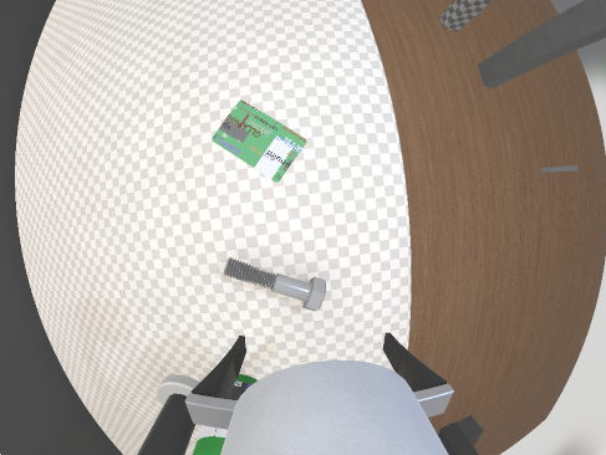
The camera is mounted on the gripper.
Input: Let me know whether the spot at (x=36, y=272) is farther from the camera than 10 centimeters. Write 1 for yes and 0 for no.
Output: 1
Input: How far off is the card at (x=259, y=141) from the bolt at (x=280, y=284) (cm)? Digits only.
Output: 14.4
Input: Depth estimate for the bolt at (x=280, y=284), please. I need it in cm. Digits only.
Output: 22.5
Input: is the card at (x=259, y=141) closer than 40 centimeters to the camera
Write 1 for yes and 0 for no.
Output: 1
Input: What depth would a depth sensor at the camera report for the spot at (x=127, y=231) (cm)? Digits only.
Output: 23.4
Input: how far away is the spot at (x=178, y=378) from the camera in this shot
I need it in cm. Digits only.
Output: 25.0
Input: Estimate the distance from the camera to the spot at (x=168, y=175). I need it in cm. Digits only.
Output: 23.1
